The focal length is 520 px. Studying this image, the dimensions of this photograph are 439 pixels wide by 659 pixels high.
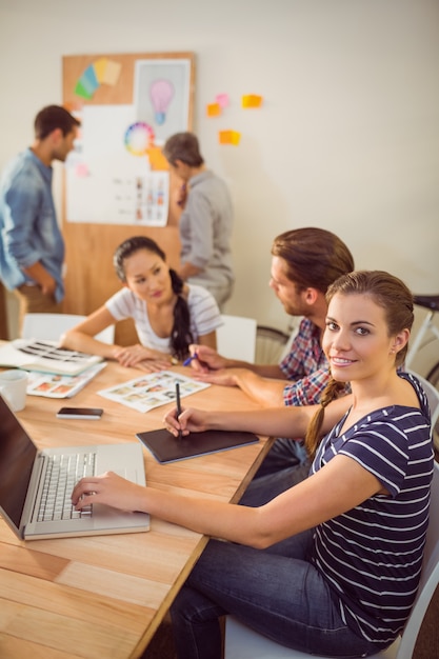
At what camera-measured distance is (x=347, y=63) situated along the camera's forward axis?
2.91m

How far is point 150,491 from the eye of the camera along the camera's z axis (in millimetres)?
990

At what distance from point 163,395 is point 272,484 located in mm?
418

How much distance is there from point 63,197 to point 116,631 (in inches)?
130

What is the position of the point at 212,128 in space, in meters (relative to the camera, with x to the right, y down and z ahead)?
(-0.05, -1.24, 3.22)

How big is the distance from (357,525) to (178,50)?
10.1 feet

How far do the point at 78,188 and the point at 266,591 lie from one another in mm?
3111

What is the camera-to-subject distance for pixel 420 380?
148 centimetres

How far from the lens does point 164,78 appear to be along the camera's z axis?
3.20 metres

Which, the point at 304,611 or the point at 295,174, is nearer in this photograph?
the point at 304,611

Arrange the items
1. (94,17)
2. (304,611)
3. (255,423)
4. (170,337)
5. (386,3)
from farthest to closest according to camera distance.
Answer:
1. (94,17)
2. (386,3)
3. (170,337)
4. (255,423)
5. (304,611)

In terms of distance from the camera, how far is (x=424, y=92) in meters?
2.83

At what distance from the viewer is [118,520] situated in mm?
956

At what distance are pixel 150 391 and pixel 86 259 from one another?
2.18 metres

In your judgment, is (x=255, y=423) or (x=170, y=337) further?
(x=170, y=337)

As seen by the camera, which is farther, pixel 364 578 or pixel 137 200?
pixel 137 200

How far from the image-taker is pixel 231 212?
9.95 feet

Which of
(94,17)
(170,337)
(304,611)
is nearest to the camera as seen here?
(304,611)

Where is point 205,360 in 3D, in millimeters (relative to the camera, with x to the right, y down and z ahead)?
(-48, 108, 1811)

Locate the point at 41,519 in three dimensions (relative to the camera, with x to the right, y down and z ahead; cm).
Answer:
(-33, 35, 96)

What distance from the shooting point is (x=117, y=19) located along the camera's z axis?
3291 millimetres

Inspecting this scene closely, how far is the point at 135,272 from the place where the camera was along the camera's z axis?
1953mm

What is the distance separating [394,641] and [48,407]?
103 centimetres
